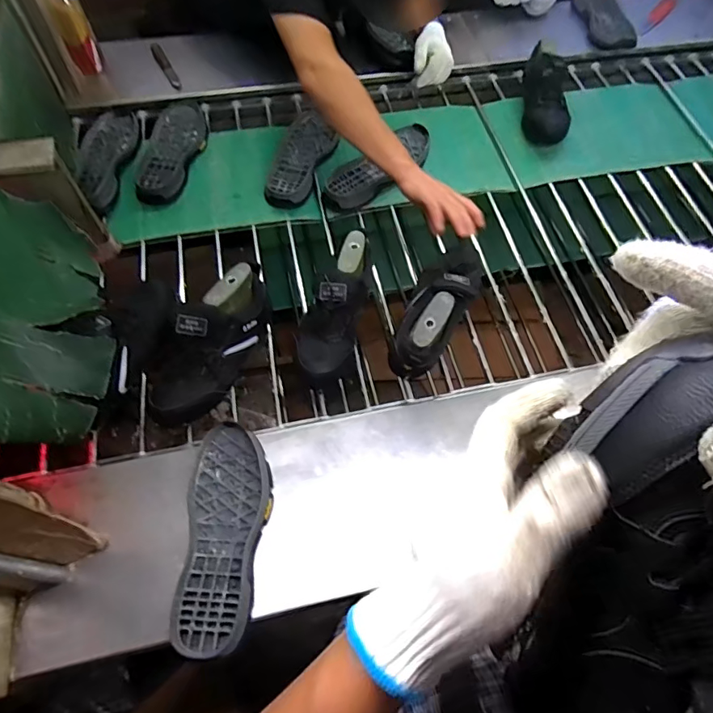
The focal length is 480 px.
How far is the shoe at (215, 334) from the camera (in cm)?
75.6
